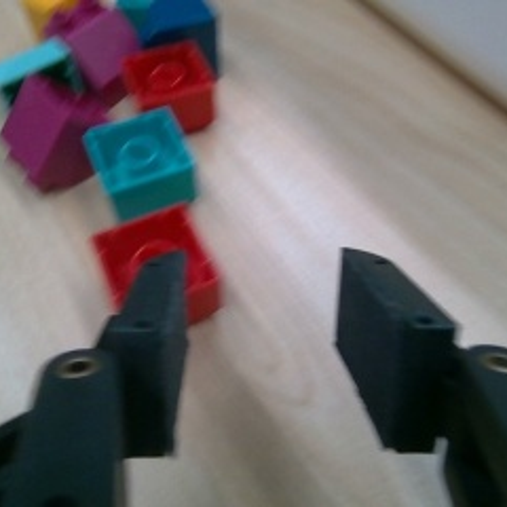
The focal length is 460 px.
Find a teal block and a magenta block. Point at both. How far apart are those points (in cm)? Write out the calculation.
Teal block: pixel (140, 155), depth ≈ 17.0 cm
Magenta block: pixel (53, 115), depth ≈ 16.6 cm
Offset in the image plane ≈ 3.3 cm
Depth offset = 17.0 - 16.6 = 0.4 cm
Straight-line distance = √(offset in the image plane² + depth offset²) = √(3.3² + 0.4²) = 3.3 cm
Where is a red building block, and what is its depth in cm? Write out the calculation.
Position in the image: (167, 74)
Edge pixels: (159, 48), (187, 132)
Apparent span = √((187 - 159)² + (132 - 48)²) = 89 px
Physical span ≈ 3.6 cm
Distance from the camera = focal length × physical span / apparent span = 460 × 3.6 / 89 = 18.6 cm
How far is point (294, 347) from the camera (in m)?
0.146
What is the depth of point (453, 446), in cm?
7.1
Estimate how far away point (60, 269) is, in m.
0.163
